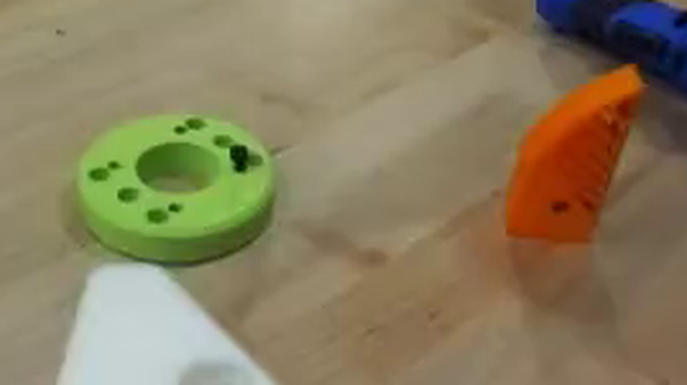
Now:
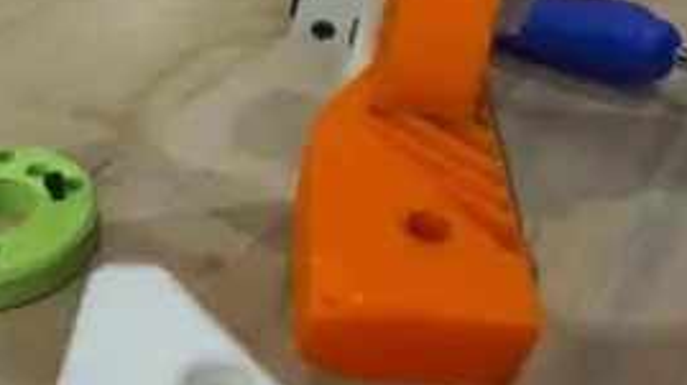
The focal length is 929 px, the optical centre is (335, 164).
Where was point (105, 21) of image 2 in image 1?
[300, 13]
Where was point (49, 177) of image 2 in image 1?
[235, 149]
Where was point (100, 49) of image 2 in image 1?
[292, 39]
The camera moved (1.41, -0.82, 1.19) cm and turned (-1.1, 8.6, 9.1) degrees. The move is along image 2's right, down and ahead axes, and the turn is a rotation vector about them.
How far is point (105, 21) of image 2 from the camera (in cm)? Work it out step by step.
In image 1: (300, 13)
Lens distortion: small
Corrected for the turn = (300, 13) rotated by (1.1, -8.6, -9.1) degrees = (133, 10)
Disparity in x = 133 - 105 = 28 px
Pixels from centre = 133 - 335 = -202 px
Depth = (focal length * move right - pixels from centre * move ahead) / disparity = (929 * 1.41 - (-202) * 1.19) / 28 = (1309.89 - (-240.38)) / 28 = 1550.27 / 28 = 55.4 cm
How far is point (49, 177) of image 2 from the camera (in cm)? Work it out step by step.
In image 1: (235, 149)
Lens distortion: small
Corrected for the turn = (235, 149) rotated by (1.1, -8.6, -9.1) degrees = (88, 158)
Disparity in x = 88 - 49 = 39 px
Pixels from centre = 88 - 335 = -247 px
Depth = (focal length * move right - pixels from centre * move ahead) / disparity = (929 * 1.41 - (-247) * 1.19) / 39 = (1309.89 - (-293.93)) / 39 = 1603.82 / 39 = 41.1 cm
